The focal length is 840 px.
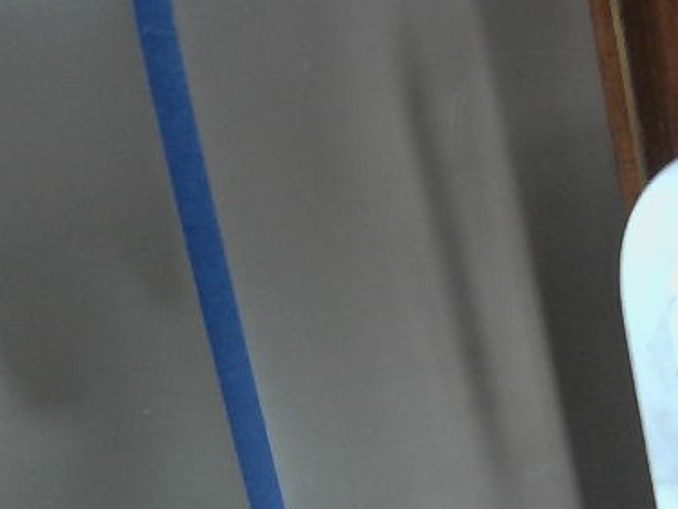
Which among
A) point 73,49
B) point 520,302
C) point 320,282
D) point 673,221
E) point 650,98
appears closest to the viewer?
point 673,221

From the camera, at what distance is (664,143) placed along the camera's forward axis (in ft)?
0.590

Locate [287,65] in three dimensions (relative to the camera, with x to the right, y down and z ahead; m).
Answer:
(-0.014, -0.054, 0.247)

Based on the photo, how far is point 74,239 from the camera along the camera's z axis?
0.764 ft

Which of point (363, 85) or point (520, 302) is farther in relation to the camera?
point (520, 302)

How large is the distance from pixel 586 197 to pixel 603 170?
11 mm

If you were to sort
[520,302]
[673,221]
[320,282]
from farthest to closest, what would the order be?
[520,302] → [320,282] → [673,221]

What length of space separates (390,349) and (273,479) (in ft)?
0.175

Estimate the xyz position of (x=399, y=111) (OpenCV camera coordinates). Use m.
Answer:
(0.019, -0.044, 0.257)

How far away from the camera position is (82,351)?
0.235 m

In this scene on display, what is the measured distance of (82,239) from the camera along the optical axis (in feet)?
0.765

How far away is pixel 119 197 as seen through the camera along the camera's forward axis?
235 millimetres

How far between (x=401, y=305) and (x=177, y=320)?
68 millimetres

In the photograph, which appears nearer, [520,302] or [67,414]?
[67,414]

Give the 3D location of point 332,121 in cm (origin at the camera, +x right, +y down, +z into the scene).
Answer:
(-0.2, -3.9, 25.1)

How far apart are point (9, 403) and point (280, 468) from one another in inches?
3.05

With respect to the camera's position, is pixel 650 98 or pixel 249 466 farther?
pixel 249 466

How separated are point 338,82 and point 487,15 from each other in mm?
54

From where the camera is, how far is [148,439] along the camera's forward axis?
241 millimetres

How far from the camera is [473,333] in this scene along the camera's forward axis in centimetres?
26.9

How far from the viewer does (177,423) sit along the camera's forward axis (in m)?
0.243

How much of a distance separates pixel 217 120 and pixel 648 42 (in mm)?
119

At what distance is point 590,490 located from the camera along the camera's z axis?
286 millimetres
